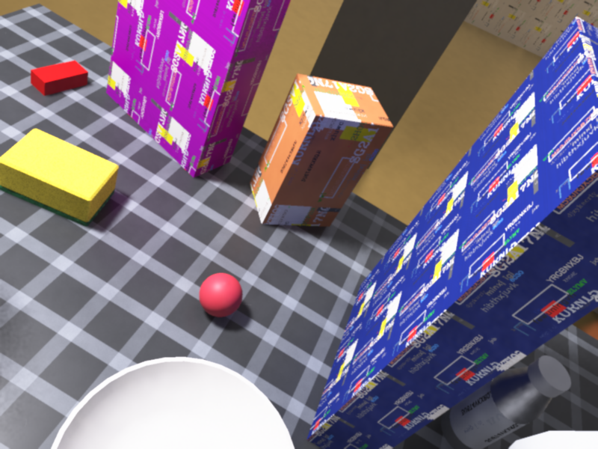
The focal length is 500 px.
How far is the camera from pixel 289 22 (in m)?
2.480

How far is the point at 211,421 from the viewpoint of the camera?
1.299ft

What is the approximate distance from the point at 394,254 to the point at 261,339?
0.496 ft

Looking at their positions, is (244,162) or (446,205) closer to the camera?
(446,205)

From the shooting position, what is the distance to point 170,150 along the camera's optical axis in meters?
0.583

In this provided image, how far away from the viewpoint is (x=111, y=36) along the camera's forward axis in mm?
1840

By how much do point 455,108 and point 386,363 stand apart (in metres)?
2.435

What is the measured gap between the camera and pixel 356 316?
496 mm

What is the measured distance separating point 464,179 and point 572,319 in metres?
0.158

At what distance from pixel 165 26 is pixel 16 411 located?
371 millimetres

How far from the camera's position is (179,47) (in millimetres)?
506

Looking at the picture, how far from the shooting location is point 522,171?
0.285 metres

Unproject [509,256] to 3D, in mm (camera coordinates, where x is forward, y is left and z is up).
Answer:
(247, -104, -16)

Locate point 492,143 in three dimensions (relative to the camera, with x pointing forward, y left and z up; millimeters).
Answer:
(370, -143, 60)

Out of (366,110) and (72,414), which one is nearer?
(72,414)

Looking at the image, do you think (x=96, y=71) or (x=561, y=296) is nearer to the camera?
(x=561, y=296)

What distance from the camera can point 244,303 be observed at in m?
0.490

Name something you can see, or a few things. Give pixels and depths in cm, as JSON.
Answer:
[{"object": "block", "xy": [59, 77], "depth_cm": 57.6}, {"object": "sponge", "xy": [57, 176], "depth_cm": 45.5}, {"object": "ball", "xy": [220, 295], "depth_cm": 44.3}, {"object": "box", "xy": [318, 151], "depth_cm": 50.1}]
